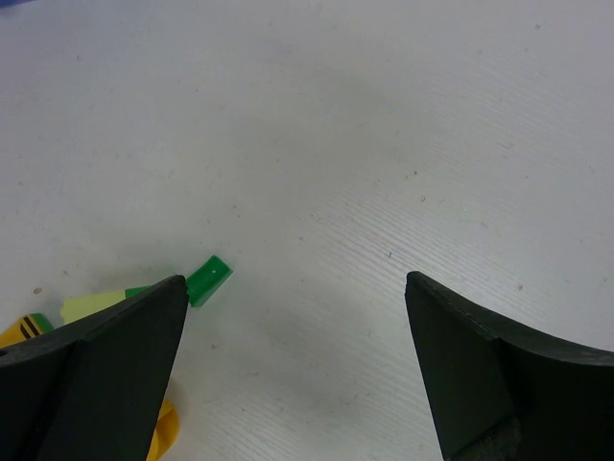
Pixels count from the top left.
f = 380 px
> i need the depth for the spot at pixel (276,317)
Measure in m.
0.249
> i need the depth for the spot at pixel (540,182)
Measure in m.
0.257
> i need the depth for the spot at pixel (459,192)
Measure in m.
0.258
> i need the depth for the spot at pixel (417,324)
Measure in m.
0.134
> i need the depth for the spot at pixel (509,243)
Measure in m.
0.251
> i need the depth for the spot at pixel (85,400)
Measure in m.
0.082
